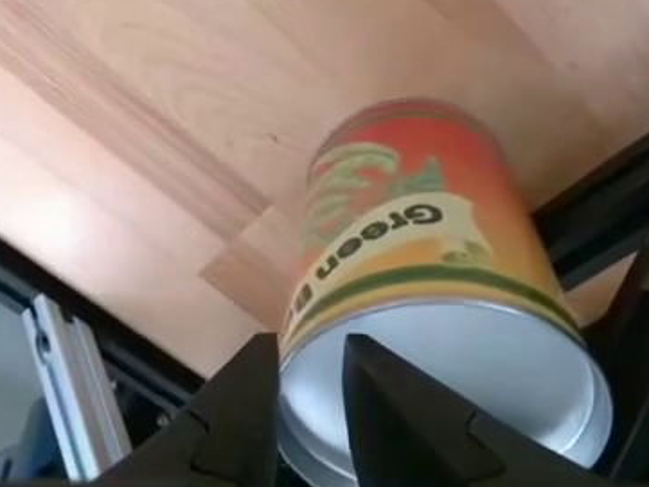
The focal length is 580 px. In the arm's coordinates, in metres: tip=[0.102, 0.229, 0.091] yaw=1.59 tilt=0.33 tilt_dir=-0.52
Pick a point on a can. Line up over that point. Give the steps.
Can: at (428, 272)
Going straight down, the gripper lands at: (325, 276)
Gap right in the image ≈ 0.020 m
Gap up in the image ≈ 0.010 m
Image right, in the arm's axes = (cos(yaw), sin(yaw)) = (cos(1.59), sin(1.59)) = (-0.019, 1.000)
Image up, in the arm's axes = (-sin(yaw), cos(yaw)) = (-1.000, -0.019)
Move = gap right * image right + gap up * image up = 0.020 * (-0.019, 1.000) + 0.010 * (-1.000, -0.019) = (-0.010, 0.020) m
New position = tip + move = (0.102, 0.229) + (-0.010, 0.020) = (0.092, 0.249) m
Length of the move = sqrt((-0.010)^2 + 0.020^2) = 0.022 m
Lined up already (within 0.02 m)? 0.022 >= 0.02, so no
